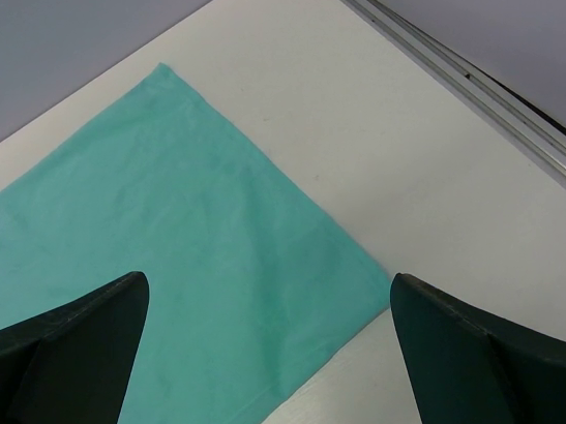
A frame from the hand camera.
- What distance separates point (x=113, y=211) from the camera in millimeters? Digits only.
= 486
- Which sits further from the lens, point (x=546, y=216) or point (x=278, y=142)?
= point (x=278, y=142)
- Of point (x=65, y=167) and point (x=364, y=207), which one is farther from the camera?
= point (x=65, y=167)
- Quick one: point (x=277, y=392) or point (x=79, y=21), which is farther out from the camera?
= point (x=79, y=21)
